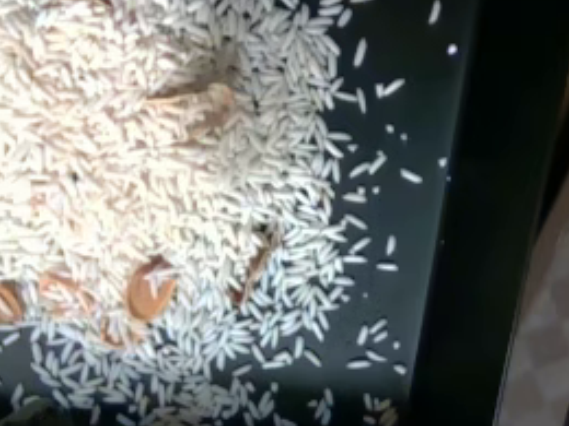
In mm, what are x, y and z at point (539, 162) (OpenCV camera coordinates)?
(58, -11, 158)

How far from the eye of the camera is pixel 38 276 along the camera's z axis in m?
0.194

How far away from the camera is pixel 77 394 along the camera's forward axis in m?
0.206

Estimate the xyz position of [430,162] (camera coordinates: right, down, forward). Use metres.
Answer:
(0.040, -0.014, 0.194)

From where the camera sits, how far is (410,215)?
19.7 centimetres

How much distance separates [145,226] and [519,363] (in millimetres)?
117

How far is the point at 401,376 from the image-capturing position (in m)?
0.210

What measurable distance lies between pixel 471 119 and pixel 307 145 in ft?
0.146

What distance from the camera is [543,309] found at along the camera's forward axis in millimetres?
208

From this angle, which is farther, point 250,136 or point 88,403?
point 88,403

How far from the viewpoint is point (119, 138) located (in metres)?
0.181

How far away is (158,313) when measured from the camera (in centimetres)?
19.9

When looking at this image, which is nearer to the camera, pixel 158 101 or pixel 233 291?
pixel 158 101

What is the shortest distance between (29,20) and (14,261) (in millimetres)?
63

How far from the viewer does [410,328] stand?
0.206 m

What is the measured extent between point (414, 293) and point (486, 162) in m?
0.046

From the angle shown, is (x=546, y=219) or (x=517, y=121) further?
(x=546, y=219)
